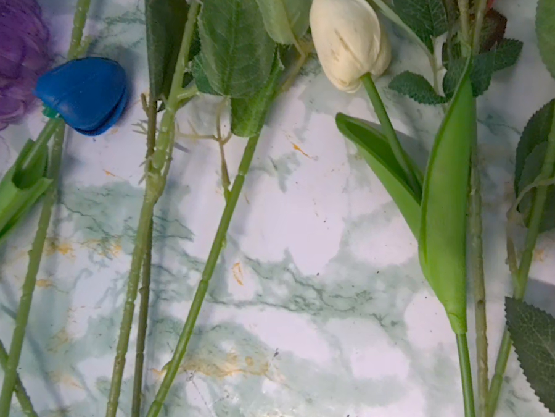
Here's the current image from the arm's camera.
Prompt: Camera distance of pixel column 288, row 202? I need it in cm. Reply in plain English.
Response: Seen from the camera, pixel column 288, row 202 lies at a depth of 23.3 centimeters.

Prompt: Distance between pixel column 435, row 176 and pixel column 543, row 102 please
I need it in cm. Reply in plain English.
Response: Pixel column 435, row 176 and pixel column 543, row 102 sit about 7.0 centimeters from each other.

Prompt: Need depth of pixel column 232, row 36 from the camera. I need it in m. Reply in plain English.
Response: The range from the camera to pixel column 232, row 36 is 0.223 meters.

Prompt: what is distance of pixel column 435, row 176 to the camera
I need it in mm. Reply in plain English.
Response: In camera coordinates, pixel column 435, row 176 has a depth of 167 millimeters.

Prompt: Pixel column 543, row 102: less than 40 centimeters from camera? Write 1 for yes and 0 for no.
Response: 1

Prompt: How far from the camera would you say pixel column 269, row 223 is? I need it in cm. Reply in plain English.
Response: Relative to the camera, pixel column 269, row 223 sits at a depth of 23.7 centimeters.

